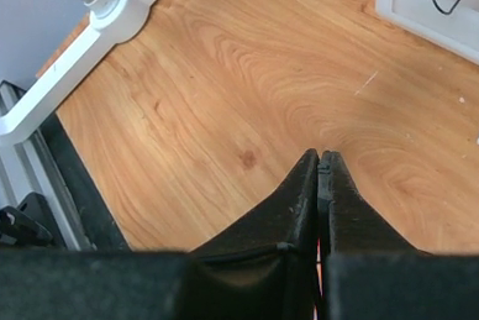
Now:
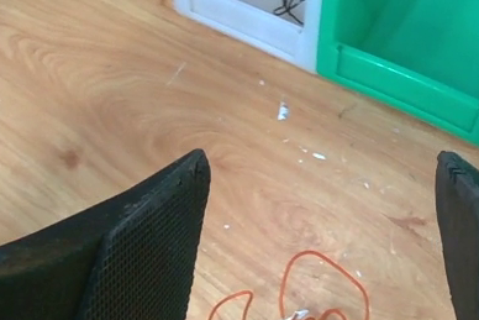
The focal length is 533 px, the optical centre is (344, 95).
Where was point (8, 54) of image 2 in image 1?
[211, 53]
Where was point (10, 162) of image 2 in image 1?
[195, 155]
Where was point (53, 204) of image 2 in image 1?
[224, 202]
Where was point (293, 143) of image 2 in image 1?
out of view
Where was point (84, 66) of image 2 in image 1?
[276, 68]
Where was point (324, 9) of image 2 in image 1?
out of view
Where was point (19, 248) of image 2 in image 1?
on the gripper
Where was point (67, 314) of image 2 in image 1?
on the gripper
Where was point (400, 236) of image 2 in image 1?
out of view
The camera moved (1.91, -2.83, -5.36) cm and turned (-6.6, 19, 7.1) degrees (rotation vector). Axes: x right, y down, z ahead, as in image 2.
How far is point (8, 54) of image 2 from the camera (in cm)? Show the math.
In image 1: (211, 53)
Lens distortion: small
Without the rotation = (211, 53) rotated by (6.6, -19, -7.1) degrees = (-16, 10)
Parallax in y = 10 - 54 = -44 px
Pixels from centre = 10 - 95 = -85 px
Depth = (focal length × move down - pixels from centre × move ahead) / parallax = (533 × (-2.83) - (-85) × (-5.36)) / (-44) = (-1508.39 - 455.6) / (-44) = -1963.99 / (-44) = 44.6 cm
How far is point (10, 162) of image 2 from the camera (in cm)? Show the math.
In image 1: (195, 155)
Lens distortion: small
Without the rotation = (195, 155) rotated by (6.6, -19, -7.1) degrees = (-14, 131)
Parallax in y = 131 - 162 = -31 px
Pixels from centre = 131 - 95 = 36 px
Depth = (focal length × move down - pixels from centre × move ahead) / parallax = (533 × (-2.83) - 36 × (-5.36)) / (-31) = (-1508.39 - (-192.96)) / (-31) = -1315.43 / (-31) = 42.4 cm
